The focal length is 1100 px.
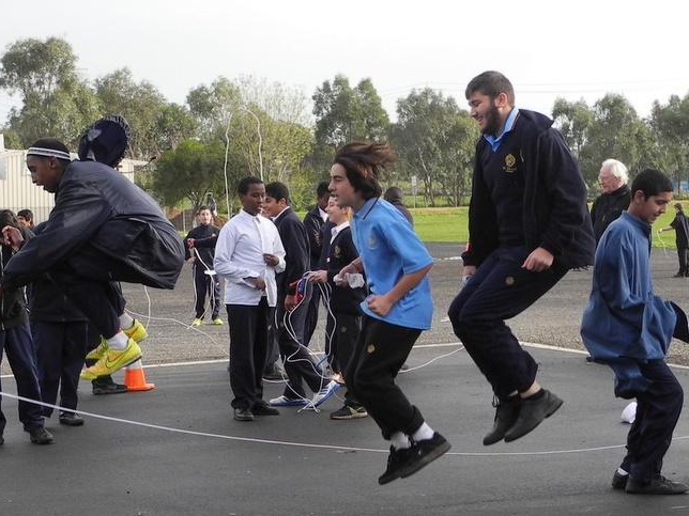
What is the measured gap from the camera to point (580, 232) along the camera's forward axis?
20.4ft

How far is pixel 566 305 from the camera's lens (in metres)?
20.8

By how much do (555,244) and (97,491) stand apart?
346cm

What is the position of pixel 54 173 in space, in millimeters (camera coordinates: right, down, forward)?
(-1904, -554, 7214)

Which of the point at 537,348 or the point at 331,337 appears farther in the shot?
the point at 537,348

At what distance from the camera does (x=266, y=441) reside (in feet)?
29.1

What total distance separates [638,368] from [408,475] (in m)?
1.68

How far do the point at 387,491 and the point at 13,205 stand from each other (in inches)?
2451

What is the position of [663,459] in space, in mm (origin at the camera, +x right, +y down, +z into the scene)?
(2257, 1429, 7728)

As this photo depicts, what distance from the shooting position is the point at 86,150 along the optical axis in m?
7.04

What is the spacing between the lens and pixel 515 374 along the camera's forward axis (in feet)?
20.7

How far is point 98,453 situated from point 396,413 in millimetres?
3208

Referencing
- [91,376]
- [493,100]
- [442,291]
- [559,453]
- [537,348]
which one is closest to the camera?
[493,100]

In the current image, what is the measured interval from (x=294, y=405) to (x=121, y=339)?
3.87m

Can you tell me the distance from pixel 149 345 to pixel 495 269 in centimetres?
1025

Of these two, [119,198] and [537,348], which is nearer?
[119,198]

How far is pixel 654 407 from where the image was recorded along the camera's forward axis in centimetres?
681

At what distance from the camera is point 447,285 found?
1032 inches

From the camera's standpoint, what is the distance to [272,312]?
10.5 metres

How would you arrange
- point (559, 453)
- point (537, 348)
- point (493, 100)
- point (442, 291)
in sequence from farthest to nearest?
1. point (442, 291)
2. point (537, 348)
3. point (559, 453)
4. point (493, 100)

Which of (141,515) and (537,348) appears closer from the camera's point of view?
(141,515)

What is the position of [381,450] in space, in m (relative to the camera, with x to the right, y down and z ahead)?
(0.28, 1.47, 8.40)

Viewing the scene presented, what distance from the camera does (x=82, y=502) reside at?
22.9 feet
